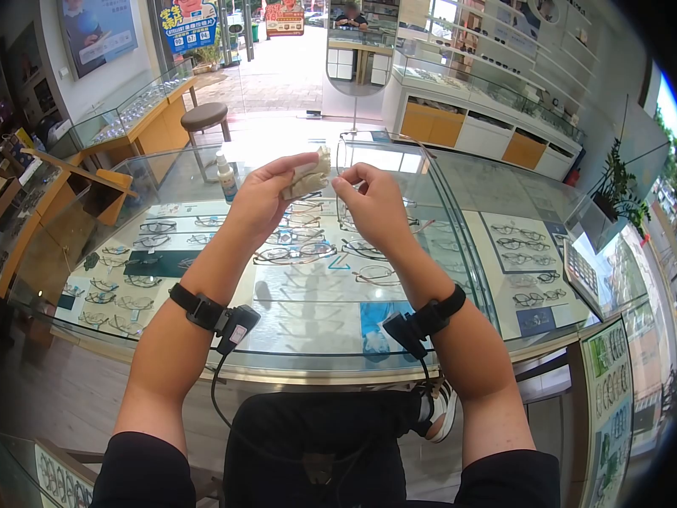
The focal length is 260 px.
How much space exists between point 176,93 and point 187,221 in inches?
67.68

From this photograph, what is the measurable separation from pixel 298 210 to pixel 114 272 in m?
0.627

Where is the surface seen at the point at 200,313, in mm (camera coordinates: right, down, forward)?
(-159, 69, 265)

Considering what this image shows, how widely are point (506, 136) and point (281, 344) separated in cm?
265.9

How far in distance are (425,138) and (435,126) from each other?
16.7cm

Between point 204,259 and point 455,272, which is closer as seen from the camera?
point 204,259

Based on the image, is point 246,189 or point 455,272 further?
point 455,272

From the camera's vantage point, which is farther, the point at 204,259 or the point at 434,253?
the point at 434,253

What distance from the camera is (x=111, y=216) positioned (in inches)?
16.20

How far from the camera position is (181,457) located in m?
0.184

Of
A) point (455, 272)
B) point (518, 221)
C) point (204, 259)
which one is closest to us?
point (204, 259)

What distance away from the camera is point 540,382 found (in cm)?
113.1

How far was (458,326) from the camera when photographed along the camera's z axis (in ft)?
0.906

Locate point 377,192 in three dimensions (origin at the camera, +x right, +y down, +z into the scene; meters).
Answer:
(0.046, -0.071, 0.295)

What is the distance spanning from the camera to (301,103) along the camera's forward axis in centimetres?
346.4

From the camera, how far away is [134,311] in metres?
0.517

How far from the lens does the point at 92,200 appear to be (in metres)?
0.415

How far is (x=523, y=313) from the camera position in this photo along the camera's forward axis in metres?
0.621

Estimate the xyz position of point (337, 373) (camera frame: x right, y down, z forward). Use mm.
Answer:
(3, 255, 515)

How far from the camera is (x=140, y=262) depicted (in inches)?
23.41

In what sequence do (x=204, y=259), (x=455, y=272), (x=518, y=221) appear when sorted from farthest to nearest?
(x=518, y=221) > (x=455, y=272) > (x=204, y=259)

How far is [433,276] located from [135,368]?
37.9 centimetres

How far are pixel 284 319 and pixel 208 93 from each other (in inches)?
188.84
